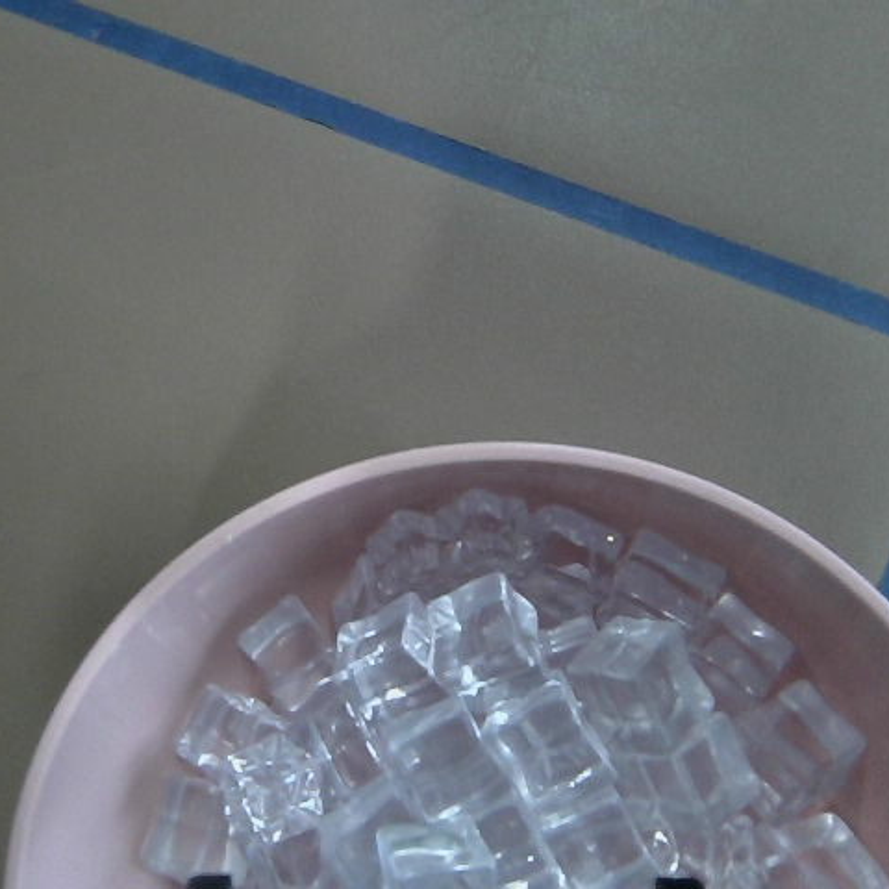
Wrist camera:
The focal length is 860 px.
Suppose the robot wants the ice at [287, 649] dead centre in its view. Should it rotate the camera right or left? left
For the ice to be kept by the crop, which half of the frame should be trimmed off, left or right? right
